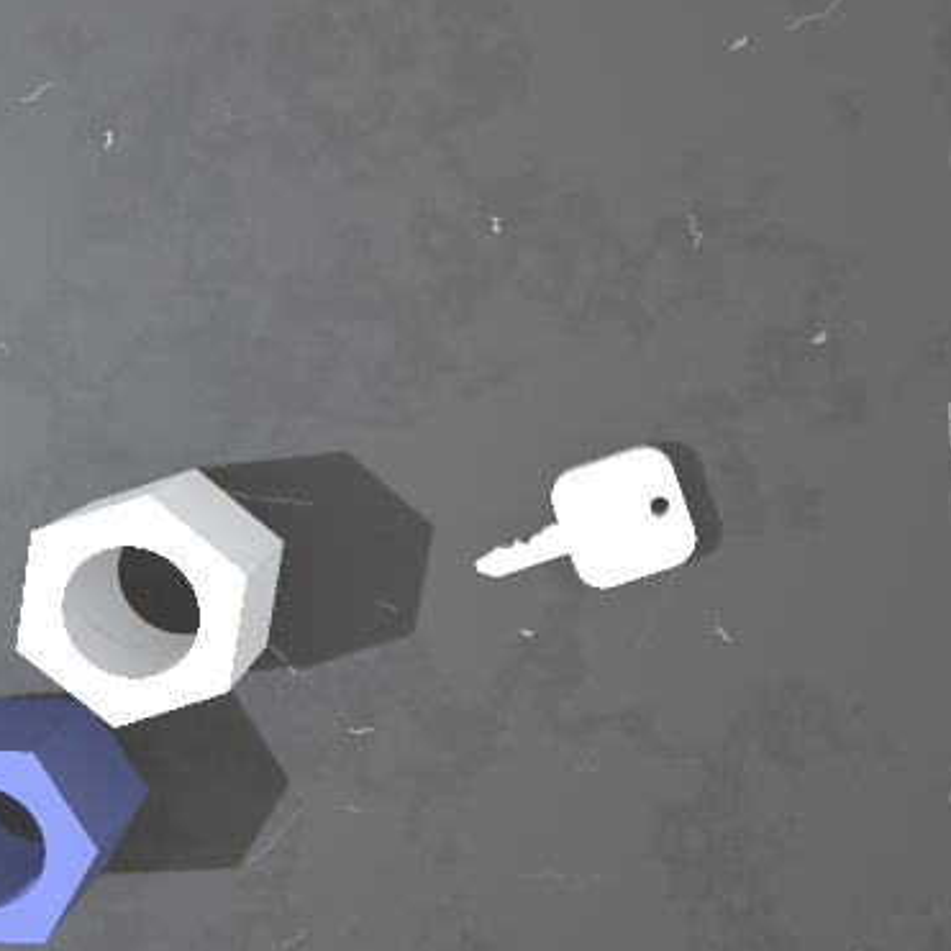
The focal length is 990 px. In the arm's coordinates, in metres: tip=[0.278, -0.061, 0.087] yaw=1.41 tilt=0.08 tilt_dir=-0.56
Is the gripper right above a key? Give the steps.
Key: pixel (608, 521)
Going straight down, the gripper lands at: (548, 552)
Offset right in the image: about 0.012 m
Offset up in the image: about 0.006 m
Image right, in the arm's axes = (cos(yaw), sin(yaw)) = (cos(1.41), sin(1.41)) = (0.160, 0.987)
Image up, in the arm's axes = (-sin(yaw), cos(yaw)) = (-0.987, 0.160)
Move = offset right * image right + offset up * image up = 0.012 * (0.160, 0.987) + 0.006 * (-0.987, 0.160) = (-0.004, 0.013) m
Goal = tip + move = (0.278, -0.061) + (-0.004, 0.013) = (0.274, -0.048) m
Distance to move = sqrt((-0.004)^2 + 0.013^2) = 0.014 m
Lined up (within 0.02 m)? 0.014 < 0.02, so yes
